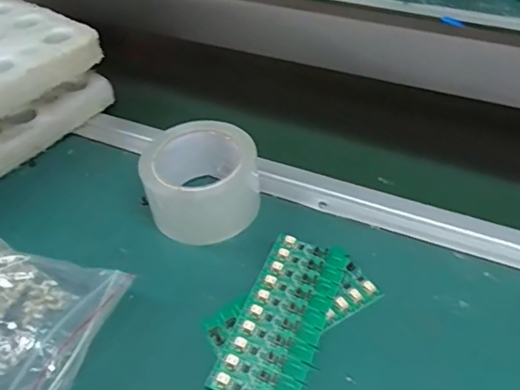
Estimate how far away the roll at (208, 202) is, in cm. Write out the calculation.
Edge pixels: (199, 120), (199, 246)
Real span ≈ 11.6 cm
Span in the image = 246 − 120 = 126 px
Focal length ≈ 510 px
Distance = focal length × real span / span in the image = 510 × 11.6 / 126 = 47.0 cm
